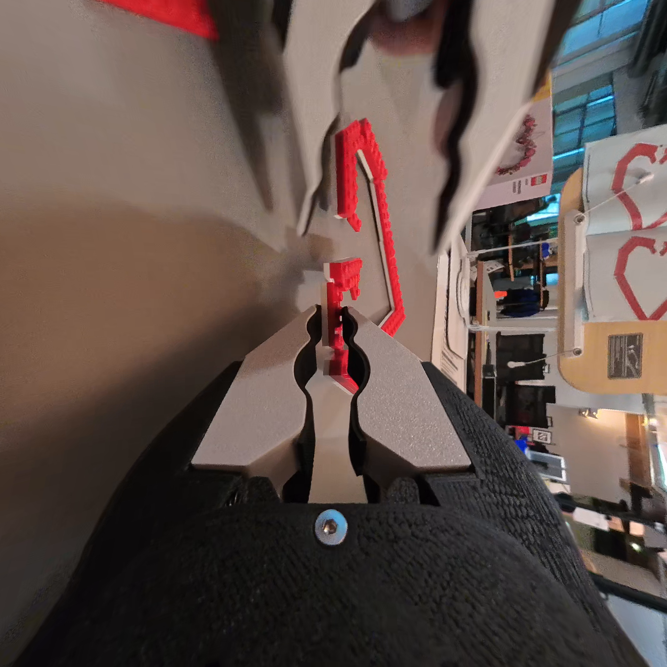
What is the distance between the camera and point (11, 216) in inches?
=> Its depth is about 2.9 inches.
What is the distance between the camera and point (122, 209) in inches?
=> Its depth is about 3.7 inches.
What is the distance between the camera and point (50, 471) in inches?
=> Its depth is about 3.1 inches.
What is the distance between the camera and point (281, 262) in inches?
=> Its depth is about 6.1 inches.
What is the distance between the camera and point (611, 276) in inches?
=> Its depth is about 15.1 inches.
